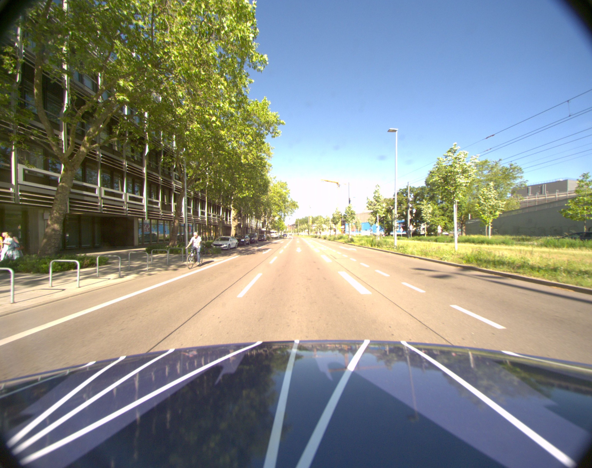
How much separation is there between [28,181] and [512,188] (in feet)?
268

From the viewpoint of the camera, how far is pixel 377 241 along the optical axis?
1887cm

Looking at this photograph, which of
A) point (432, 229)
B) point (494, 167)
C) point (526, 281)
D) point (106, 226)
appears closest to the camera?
point (526, 281)

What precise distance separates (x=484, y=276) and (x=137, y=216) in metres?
25.9

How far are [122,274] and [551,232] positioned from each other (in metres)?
52.2

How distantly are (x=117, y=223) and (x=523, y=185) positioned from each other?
263ft

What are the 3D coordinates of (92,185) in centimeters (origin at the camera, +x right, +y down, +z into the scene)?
(-1716, -428, 1746)

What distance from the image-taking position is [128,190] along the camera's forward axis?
70.1 feet

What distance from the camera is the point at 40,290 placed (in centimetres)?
656

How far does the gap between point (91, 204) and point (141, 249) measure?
640 centimetres

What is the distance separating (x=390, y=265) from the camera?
32.4 ft

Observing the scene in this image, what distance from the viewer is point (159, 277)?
8963 millimetres

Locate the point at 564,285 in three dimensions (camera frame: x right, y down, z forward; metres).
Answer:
(6.70, 1.23, 5.21)

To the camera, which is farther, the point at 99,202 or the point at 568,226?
the point at 568,226

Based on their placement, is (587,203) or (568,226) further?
(568,226)

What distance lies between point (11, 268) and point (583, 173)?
48.3m

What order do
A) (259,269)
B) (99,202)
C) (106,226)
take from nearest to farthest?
(259,269)
(99,202)
(106,226)

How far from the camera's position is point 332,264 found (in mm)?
11063

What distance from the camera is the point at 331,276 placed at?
7.95m

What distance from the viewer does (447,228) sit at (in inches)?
1957

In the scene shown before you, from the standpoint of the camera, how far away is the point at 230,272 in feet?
31.2

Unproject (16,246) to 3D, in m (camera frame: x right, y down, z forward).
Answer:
(-14.30, 0.52, 10.60)
